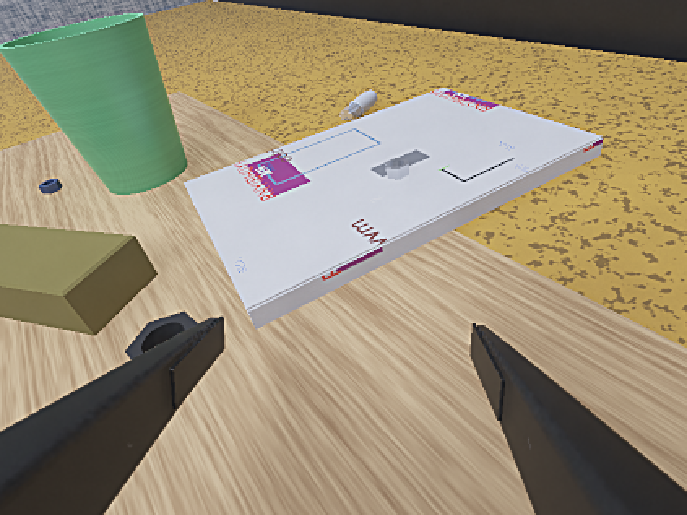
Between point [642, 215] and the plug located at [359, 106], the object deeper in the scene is the plug located at [359, 106].
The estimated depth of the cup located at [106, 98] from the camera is 0.274 meters.
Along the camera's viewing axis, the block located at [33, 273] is 0.206 meters out.
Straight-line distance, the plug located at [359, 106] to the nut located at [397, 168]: 0.142 meters.
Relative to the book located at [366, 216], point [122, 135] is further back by 0.073 meters.
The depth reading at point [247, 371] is 0.172 meters.
